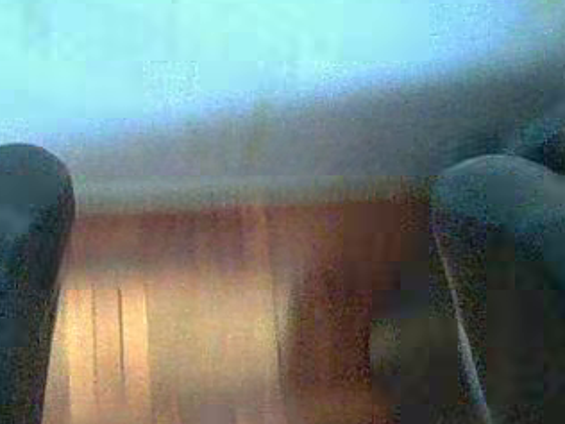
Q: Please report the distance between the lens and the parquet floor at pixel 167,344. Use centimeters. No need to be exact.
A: Around 69 centimeters.
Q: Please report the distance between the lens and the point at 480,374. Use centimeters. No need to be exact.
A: Around 10 centimeters.
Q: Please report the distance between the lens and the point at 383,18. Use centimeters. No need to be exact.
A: Around 45 centimeters.
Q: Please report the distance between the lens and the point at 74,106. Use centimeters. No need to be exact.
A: Around 52 centimeters.
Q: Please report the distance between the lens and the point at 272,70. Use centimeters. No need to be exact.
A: Around 51 centimeters.
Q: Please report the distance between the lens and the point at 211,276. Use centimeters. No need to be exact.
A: Around 71 centimeters.
